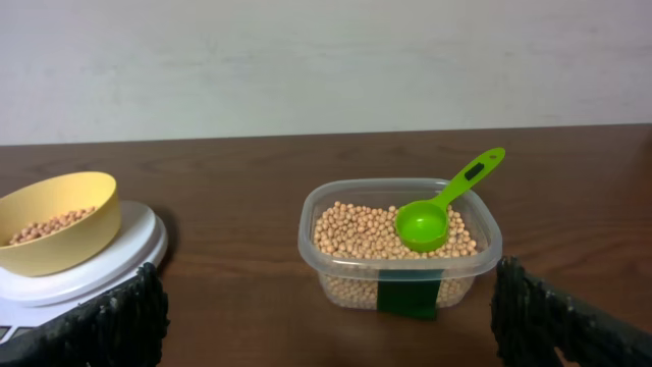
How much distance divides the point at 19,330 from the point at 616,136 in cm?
77.9

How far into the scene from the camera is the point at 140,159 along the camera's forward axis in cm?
58.1

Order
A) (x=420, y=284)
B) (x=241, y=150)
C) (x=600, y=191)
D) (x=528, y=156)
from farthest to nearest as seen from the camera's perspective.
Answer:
(x=241, y=150)
(x=528, y=156)
(x=600, y=191)
(x=420, y=284)

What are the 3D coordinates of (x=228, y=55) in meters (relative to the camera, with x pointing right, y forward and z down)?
(-0.158, 0.554, -0.212)

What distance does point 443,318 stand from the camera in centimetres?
26.9

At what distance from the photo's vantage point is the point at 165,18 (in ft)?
1.733

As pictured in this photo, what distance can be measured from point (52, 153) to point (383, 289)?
2.326 feet

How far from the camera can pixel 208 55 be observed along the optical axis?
55.5cm

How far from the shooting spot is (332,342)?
26.1cm

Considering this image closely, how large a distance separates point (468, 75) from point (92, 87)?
0.666m

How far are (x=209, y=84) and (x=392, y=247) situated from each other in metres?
0.457

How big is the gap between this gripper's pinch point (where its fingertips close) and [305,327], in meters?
0.199

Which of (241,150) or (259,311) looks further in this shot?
(241,150)

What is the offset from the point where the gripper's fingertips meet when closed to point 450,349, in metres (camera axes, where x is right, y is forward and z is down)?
(0.097, 0.153, 0.091)

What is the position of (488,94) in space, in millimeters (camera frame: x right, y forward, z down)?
(291, 577, -153)

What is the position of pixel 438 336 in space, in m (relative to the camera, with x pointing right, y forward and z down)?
(0.090, 0.257, 0.121)

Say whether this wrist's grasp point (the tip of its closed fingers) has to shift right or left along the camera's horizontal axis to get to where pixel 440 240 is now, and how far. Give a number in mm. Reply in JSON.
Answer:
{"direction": "right", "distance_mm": 96}

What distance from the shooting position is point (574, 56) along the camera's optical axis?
543mm

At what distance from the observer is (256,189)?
18.32 inches

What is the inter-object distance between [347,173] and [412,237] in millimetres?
210

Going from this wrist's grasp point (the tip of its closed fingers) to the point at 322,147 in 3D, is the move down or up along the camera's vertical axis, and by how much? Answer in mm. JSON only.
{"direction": "up", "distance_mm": 93}

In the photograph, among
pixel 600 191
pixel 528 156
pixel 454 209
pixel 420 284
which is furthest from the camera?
pixel 528 156

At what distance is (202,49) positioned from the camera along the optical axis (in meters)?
0.550

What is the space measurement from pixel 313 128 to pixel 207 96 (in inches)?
7.83

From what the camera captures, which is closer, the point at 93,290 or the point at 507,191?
the point at 93,290

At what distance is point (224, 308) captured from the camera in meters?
0.297

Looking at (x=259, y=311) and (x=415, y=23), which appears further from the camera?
(x=415, y=23)
